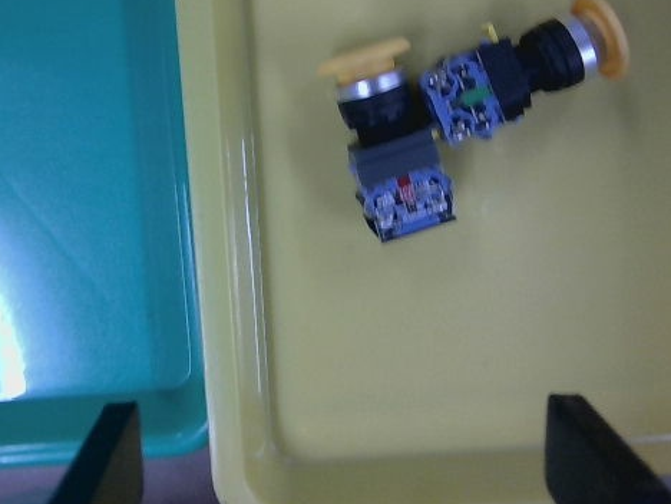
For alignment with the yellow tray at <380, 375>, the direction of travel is right.
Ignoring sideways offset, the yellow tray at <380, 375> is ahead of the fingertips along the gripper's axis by 14 centimeters.
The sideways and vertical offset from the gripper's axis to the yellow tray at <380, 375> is 3 centimeters right and 5 centimeters down.
